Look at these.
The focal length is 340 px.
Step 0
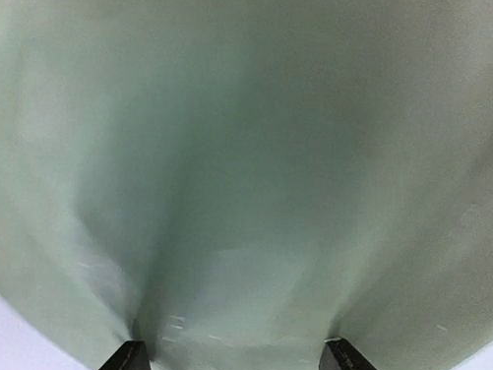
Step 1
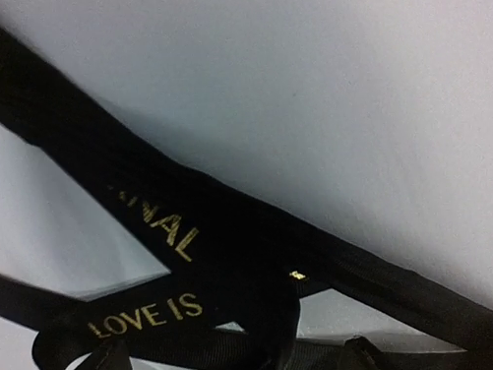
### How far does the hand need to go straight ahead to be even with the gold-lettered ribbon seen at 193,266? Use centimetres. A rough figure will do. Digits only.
2

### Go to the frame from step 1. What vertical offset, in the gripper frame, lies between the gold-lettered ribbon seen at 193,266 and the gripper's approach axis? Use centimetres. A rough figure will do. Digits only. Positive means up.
2

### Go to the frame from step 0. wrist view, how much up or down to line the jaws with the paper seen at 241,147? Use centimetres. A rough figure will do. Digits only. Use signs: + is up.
6

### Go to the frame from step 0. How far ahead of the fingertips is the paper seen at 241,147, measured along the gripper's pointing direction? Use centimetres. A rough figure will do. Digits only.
2

